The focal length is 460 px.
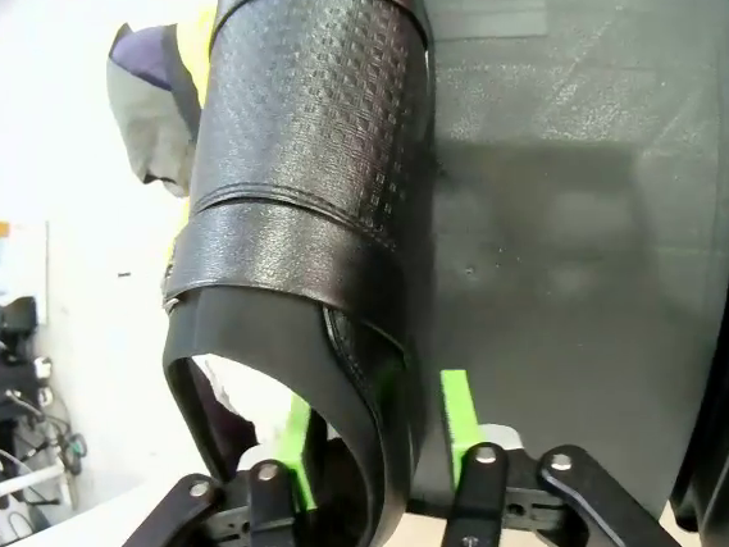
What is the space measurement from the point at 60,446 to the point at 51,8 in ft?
7.78

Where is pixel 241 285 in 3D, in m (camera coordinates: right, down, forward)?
(-0.028, 0.003, 0.105)

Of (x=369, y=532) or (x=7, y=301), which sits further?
(x=7, y=301)

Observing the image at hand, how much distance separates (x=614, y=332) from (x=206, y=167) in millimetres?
156

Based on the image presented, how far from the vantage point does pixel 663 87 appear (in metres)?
0.13

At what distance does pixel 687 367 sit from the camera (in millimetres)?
154

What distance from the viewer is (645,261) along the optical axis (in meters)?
0.15

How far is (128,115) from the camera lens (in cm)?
59.5

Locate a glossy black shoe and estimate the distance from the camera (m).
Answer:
(308,127), 0.119 m

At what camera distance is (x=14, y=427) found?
6.297 ft

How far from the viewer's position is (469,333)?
0.612 feet

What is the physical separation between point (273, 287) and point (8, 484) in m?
2.47

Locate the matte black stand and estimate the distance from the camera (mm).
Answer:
(565, 218), 158 mm

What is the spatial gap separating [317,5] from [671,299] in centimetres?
16.1

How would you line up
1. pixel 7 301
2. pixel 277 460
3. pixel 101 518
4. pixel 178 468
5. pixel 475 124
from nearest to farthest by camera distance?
pixel 277 460 < pixel 475 124 < pixel 101 518 < pixel 178 468 < pixel 7 301

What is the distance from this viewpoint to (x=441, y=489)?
0.21 meters

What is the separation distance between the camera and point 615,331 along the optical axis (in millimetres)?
162

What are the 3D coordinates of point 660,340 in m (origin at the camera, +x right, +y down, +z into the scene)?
(0.116, 0.026, 0.156)

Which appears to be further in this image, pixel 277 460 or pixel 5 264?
pixel 5 264
